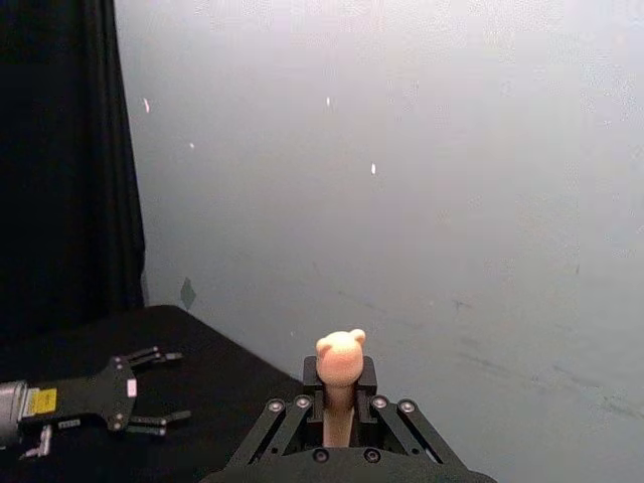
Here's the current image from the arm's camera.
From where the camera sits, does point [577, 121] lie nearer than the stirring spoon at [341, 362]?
No.
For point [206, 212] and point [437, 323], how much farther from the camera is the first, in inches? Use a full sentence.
Along the optical axis, point [206, 212] is offset behind point [437, 323] by 12.1 in.
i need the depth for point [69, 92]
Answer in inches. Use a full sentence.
In this image, the depth of point [69, 92] is roughly 34.8 in.
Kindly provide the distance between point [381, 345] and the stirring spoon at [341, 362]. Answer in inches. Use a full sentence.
The stirring spoon at [341, 362] lies at a distance from point [381, 345] of about 16.5 in.
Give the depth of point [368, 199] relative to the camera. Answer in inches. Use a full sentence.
From where the picture was taken, point [368, 199] is about 20.2 in away.
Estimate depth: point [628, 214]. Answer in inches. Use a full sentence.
In this image, the depth of point [628, 214] is roughly 13.0 in.
